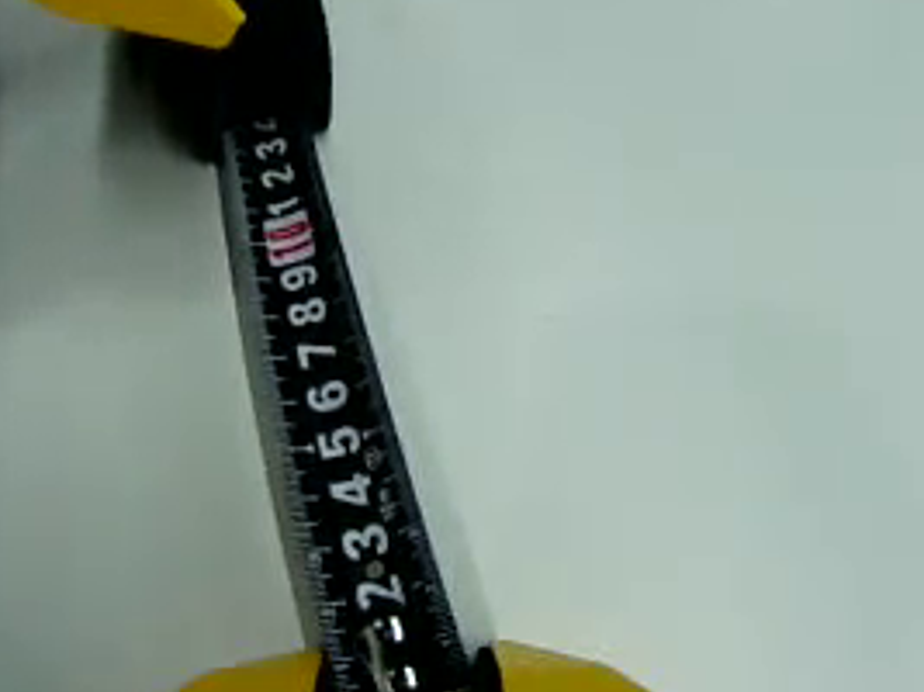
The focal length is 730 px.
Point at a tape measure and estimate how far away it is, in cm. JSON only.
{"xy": [351, 524], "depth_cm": 12.3}
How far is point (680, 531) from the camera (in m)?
0.135
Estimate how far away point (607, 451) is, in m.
0.144
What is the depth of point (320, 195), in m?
0.167
